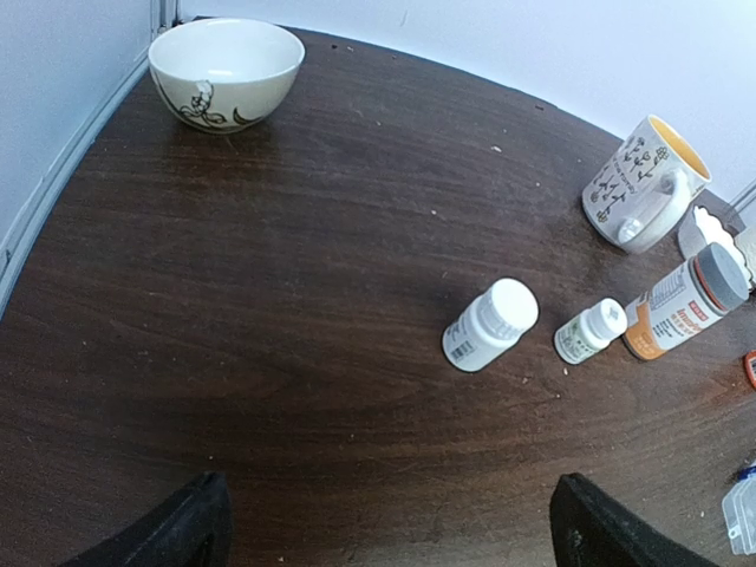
> How far in front of the end effector tip, along its axis, is the labelled bottle near (x=494, y=321)?
10.9 cm
> Is the labelled bottle near (x=494, y=321) sitting left or right of the fingertips?
right
